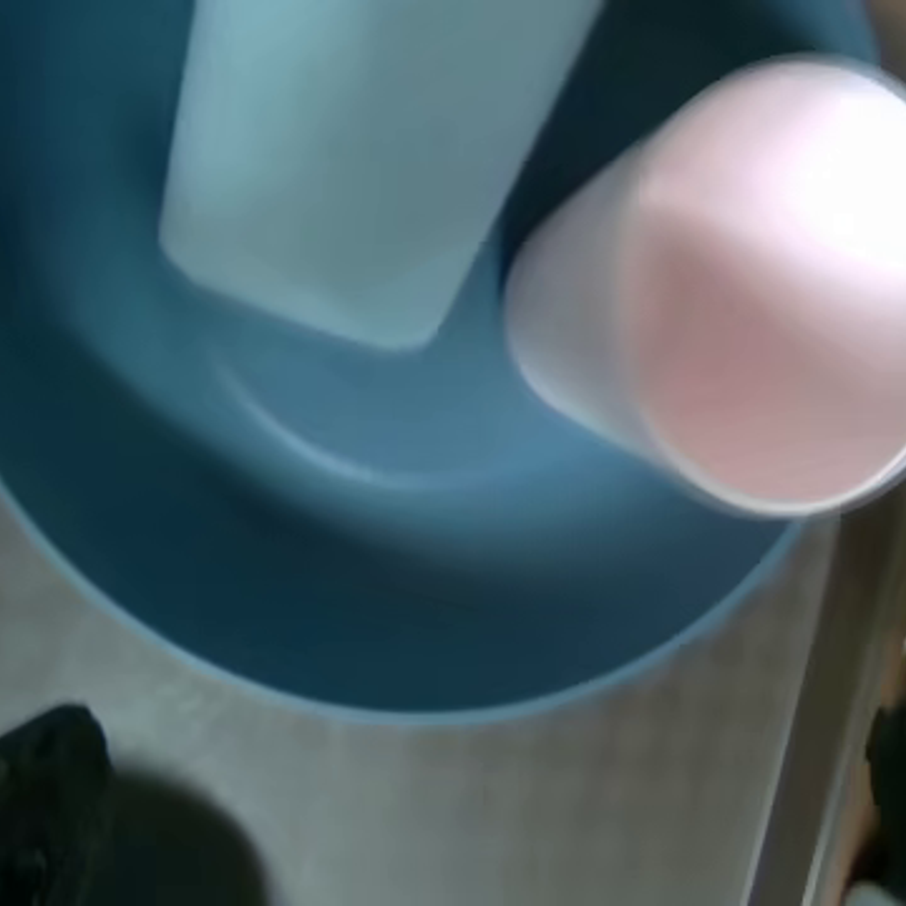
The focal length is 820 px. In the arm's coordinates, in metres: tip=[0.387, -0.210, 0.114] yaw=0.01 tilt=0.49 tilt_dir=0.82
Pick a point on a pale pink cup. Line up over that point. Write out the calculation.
Pale pink cup: at (748, 285)
Where the gripper would land: (321, 548)
Error right in the image ≈ 0.061 m
Error up in the image ≈ 0.058 m
Image right, in the arm's axes = (cos(yaw), sin(yaw)) = (cos(0.01), sin(0.01)) = (1.000, 0.010)
Image up, in the arm's axes = (-sin(yaw), cos(yaw)) = (-0.010, 1.000)
Move = error right · image right + error up · image up = 0.061 · (1.000, 0.010) + 0.058 · (-0.010, 1.000) = (0.060, 0.059) m
New position = tip + move = (0.387, -0.210) + (0.060, 0.059) = (0.447, -0.151) m
Distance to move = √(0.060² + 0.059²) = 0.084 m
Lined up before moving (within 0.02 m)? 0.084 ≥ 0.02, so no
